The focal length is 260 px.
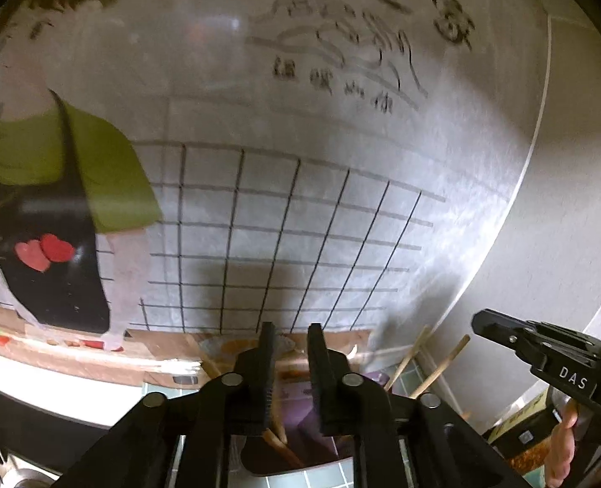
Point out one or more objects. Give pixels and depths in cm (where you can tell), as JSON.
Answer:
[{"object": "purple holder", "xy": [377, 377]}, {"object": "chopstick", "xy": [278, 440], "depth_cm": 18.6}, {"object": "black grid", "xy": [289, 231], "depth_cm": 21.0}]

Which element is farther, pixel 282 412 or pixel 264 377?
pixel 282 412

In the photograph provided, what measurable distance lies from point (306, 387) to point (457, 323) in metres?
0.27

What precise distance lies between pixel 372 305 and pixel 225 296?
174 mm

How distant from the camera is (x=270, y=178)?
181 millimetres

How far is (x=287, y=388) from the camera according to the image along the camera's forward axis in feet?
0.77

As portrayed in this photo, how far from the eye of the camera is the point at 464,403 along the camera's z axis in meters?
0.29

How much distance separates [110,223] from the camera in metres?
0.16

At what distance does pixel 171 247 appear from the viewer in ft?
0.62

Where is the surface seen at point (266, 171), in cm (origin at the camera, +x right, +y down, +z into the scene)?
(-2.4, -5.2, 17.7)

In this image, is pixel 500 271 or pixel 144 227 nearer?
pixel 144 227

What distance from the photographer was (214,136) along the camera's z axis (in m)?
0.15

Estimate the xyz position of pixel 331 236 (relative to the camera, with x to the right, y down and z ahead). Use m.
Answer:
(0.027, -0.007, 0.224)

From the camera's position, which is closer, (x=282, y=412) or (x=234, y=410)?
(x=234, y=410)

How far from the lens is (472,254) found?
30.1 centimetres

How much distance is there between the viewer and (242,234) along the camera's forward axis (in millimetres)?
201

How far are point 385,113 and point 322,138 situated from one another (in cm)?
5.6

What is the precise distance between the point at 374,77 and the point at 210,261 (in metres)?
0.20
